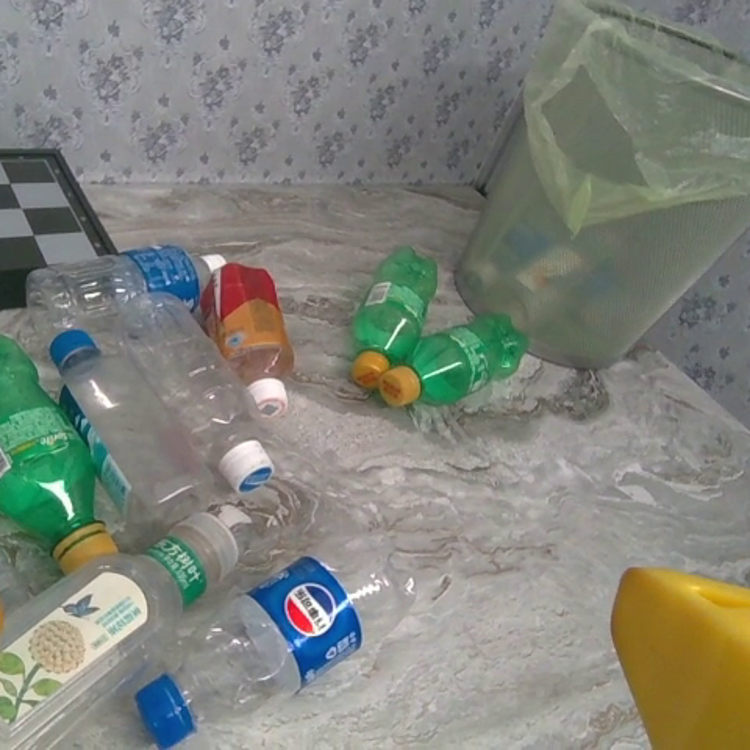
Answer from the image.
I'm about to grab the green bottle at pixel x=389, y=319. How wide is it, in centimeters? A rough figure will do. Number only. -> 6
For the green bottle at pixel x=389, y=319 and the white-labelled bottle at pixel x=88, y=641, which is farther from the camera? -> green bottle
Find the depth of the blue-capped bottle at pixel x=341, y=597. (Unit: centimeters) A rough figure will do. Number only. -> 32
